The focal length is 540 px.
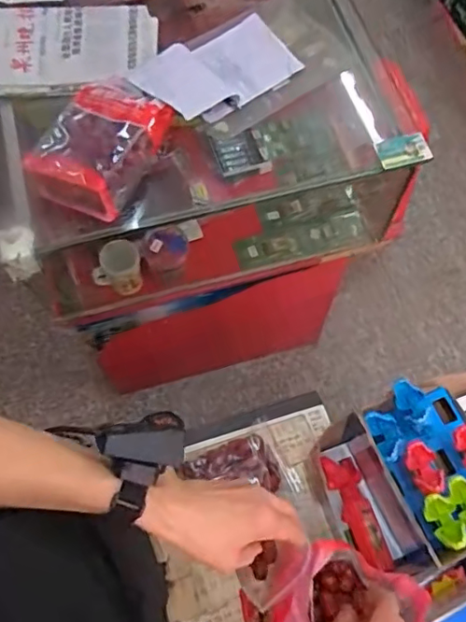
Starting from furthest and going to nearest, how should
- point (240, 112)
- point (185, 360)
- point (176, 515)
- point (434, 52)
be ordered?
point (434, 52) → point (185, 360) → point (240, 112) → point (176, 515)

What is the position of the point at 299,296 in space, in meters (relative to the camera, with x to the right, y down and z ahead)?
(0.176, -0.036, 1.432)

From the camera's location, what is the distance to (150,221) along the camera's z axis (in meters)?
0.852

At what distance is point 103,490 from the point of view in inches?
17.08

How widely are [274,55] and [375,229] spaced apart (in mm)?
381

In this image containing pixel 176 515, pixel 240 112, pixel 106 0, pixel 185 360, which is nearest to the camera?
pixel 176 515

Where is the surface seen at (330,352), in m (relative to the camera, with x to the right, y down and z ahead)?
(0.290, 0.126, 1.608)

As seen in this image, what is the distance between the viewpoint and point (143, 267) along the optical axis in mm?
1049

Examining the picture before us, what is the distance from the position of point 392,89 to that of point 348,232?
1.626 feet

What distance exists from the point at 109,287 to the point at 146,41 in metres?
0.452

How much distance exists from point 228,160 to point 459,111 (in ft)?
4.003

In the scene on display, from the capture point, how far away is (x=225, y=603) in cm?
73.8

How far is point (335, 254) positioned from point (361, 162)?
28.8cm

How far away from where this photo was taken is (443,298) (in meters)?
1.649

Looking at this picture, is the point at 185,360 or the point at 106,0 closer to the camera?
the point at 106,0

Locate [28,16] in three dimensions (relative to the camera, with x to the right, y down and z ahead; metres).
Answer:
(-0.363, -0.522, 0.979)

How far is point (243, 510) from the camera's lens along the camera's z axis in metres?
0.483

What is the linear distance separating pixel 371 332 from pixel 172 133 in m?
0.857

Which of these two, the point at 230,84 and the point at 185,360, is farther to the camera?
the point at 185,360

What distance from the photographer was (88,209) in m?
0.838

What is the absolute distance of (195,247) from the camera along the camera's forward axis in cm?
108.4

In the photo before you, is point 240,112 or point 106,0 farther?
point 106,0

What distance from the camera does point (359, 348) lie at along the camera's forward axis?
1.621 metres
